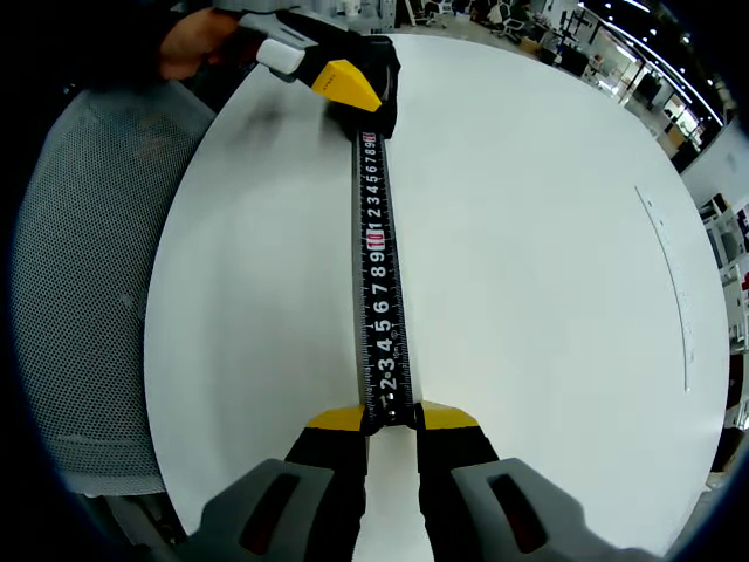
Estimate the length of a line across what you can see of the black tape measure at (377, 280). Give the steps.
True size ~ 2.1 cm
Edges: (359, 282), (399, 278)
Size in the image = sqrt((399 - 359)**2 + (282 - 278)**2) = 40 px
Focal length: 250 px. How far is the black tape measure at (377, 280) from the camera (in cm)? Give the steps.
Distance = focal length * true size / size in the image = 250 * 2.1 / 40 = 13.1 cm
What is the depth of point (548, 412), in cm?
12.1
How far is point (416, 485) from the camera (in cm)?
11.0
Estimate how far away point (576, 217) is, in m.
0.166
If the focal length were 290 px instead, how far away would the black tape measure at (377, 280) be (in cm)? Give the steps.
Distance = focal length * true size / size in the image = 290 * 2.1 / 40 = 15.2 cm
